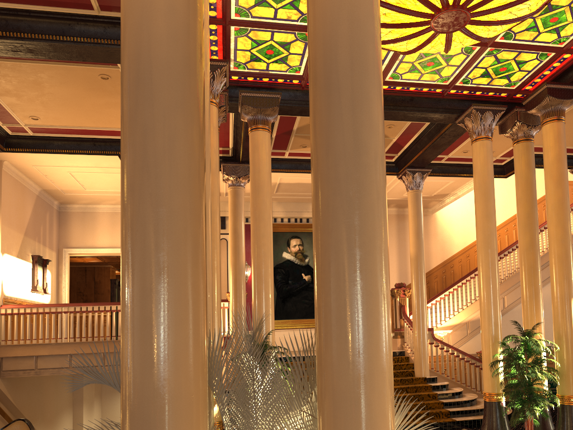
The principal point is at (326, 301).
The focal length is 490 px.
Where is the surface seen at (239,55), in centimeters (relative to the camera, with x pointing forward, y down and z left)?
(717, -362, 131)

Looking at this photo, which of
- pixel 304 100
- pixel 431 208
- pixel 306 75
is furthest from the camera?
pixel 431 208

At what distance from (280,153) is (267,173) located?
142 inches

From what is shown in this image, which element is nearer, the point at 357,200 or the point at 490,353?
the point at 357,200

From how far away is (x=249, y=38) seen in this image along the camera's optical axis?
6762 mm

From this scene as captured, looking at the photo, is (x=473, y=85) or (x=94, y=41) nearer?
(x=94, y=41)

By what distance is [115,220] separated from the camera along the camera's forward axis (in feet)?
49.9

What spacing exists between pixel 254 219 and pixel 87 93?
3627 millimetres

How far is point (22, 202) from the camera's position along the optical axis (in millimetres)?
12245

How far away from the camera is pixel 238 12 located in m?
6.22

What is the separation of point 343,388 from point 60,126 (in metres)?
9.62

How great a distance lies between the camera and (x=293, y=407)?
263 centimetres

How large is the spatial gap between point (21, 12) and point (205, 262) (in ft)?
20.2

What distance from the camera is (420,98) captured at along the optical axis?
858 centimetres

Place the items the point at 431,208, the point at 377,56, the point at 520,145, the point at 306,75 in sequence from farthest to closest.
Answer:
1. the point at 431,208
2. the point at 520,145
3. the point at 306,75
4. the point at 377,56

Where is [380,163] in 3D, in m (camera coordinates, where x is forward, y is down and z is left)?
(2.18, -0.62, -0.24)

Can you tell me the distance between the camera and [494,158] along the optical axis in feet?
39.3

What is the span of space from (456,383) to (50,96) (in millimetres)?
10121

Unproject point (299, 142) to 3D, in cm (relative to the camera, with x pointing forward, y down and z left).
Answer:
(1054, -345, 59)

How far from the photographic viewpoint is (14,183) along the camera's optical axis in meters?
11.8

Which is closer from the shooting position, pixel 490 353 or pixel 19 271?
pixel 490 353

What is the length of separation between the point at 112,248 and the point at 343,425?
48.4 feet

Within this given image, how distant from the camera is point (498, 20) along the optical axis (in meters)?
5.81
